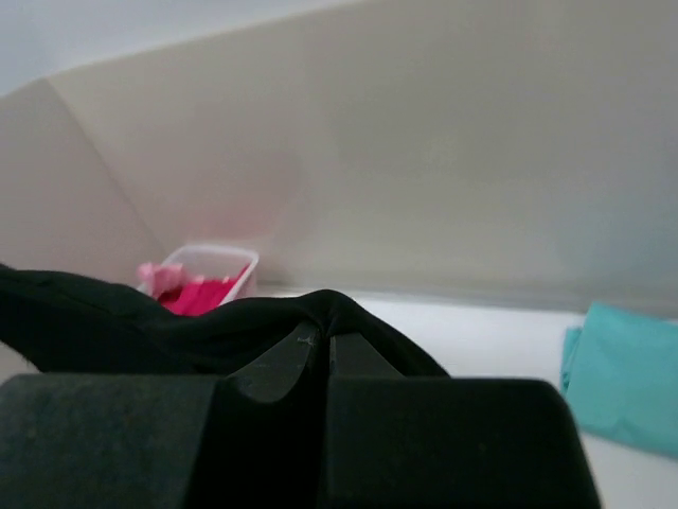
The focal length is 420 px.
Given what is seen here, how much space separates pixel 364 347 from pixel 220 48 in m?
0.66

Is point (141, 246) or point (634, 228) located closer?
point (634, 228)

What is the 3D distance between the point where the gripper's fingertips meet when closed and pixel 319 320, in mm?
31

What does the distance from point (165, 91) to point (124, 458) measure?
0.81 meters

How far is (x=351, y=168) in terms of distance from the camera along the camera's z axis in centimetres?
71.3

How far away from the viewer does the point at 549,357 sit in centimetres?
68.2

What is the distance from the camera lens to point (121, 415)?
32mm

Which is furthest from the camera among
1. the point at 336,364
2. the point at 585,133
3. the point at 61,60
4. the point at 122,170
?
the point at 122,170

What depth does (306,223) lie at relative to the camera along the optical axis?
0.84 meters

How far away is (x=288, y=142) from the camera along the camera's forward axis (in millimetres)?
718

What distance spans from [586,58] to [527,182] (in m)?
0.19

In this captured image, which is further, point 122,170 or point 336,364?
point 122,170

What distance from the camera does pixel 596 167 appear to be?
582mm

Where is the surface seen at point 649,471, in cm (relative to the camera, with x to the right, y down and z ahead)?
(38.8, 28.3, 53.0)

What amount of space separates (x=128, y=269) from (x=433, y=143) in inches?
30.24

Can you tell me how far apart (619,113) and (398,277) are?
1.573ft

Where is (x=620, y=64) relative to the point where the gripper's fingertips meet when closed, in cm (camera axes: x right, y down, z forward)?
(33.0, -24.2, 34.1)

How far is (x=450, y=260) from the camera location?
0.79m

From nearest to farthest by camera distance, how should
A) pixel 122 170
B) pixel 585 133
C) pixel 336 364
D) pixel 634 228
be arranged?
pixel 336 364
pixel 585 133
pixel 634 228
pixel 122 170

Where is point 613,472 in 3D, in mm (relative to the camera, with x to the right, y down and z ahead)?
(348, 289, 539)

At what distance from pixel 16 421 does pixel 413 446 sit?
0.100 ft

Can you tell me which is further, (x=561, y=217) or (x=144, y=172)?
(x=144, y=172)

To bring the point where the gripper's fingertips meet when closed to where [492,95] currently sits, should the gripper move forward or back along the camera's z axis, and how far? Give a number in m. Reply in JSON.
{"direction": "forward", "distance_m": 0.410}

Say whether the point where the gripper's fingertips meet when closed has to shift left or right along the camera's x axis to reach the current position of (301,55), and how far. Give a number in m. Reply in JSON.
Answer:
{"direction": "left", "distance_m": 0.063}

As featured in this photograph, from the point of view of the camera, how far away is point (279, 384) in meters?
0.07

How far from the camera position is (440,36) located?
20.82 inches

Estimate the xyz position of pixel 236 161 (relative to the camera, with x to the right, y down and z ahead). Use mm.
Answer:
(-211, -170, 785)
